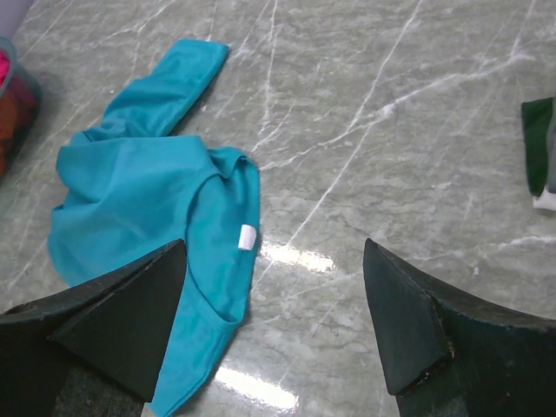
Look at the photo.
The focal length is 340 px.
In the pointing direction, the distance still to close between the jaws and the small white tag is 120mm.
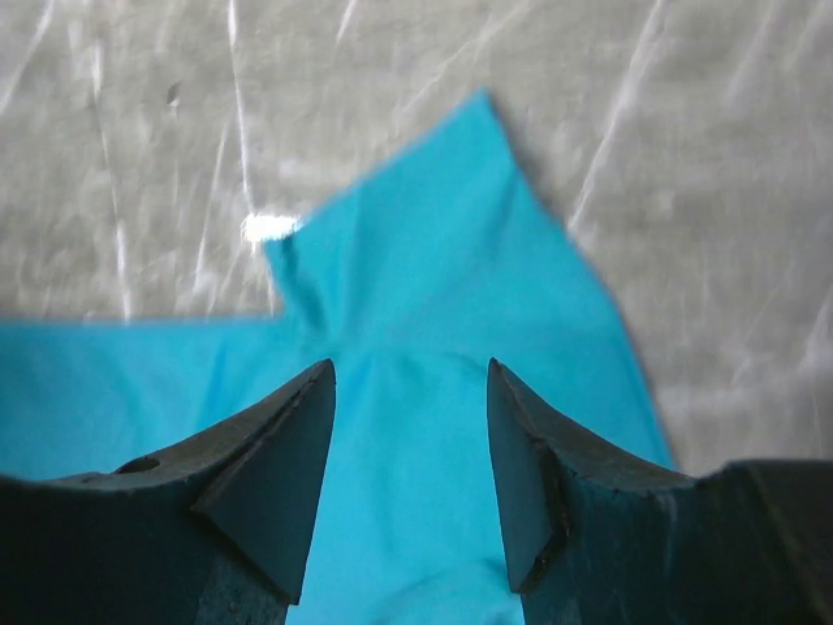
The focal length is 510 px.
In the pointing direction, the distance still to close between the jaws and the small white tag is 142mm.
